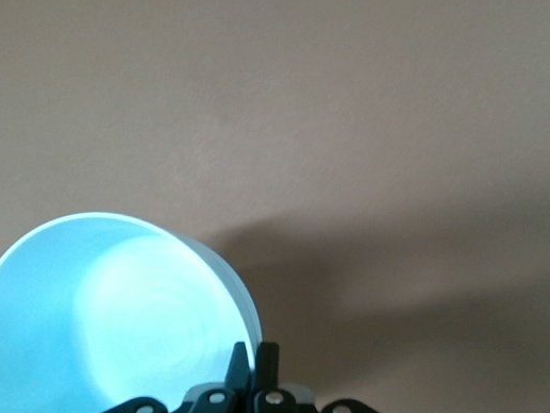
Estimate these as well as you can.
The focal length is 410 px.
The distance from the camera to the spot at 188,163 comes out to 274 mm.
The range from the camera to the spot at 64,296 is 188 mm.
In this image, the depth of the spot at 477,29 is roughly 240 mm.
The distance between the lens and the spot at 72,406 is 183 mm.
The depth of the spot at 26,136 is 294 mm.
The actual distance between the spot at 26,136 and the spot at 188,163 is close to 122 mm.
